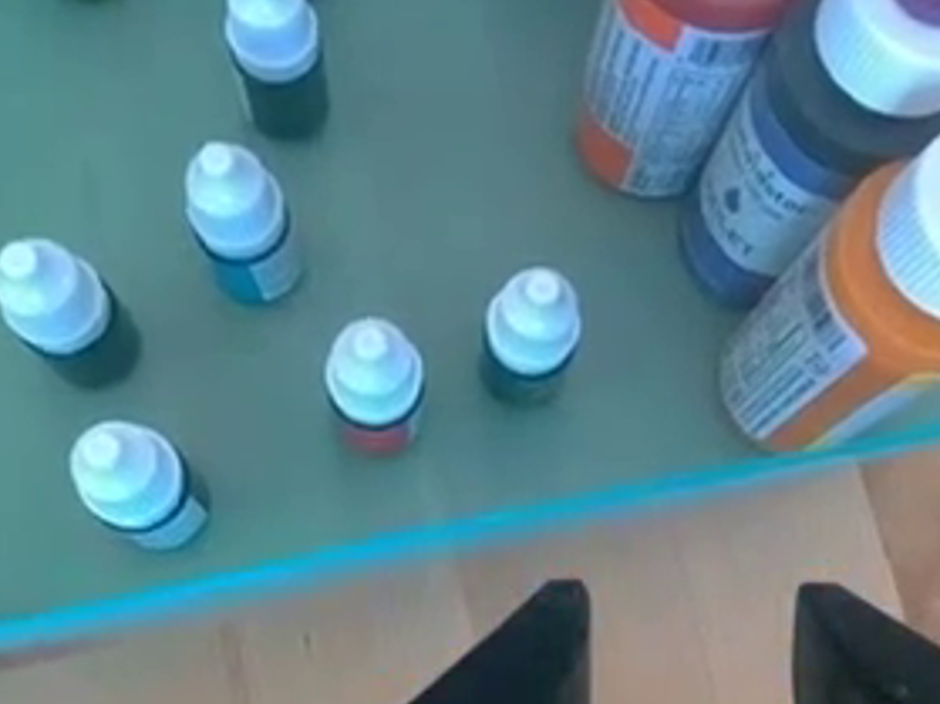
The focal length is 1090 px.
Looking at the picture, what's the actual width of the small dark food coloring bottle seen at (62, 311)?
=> 2 cm or so.
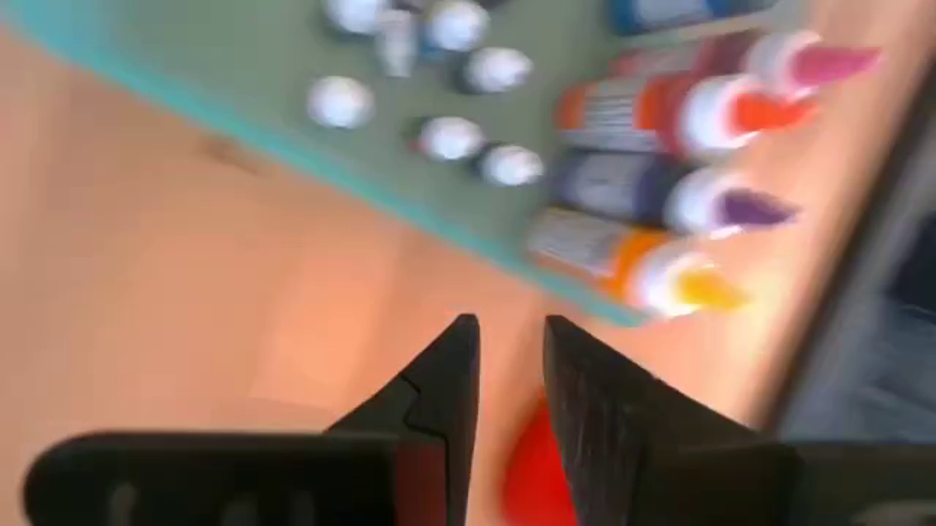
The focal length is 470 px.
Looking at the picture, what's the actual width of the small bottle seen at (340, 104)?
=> 3 cm or so.
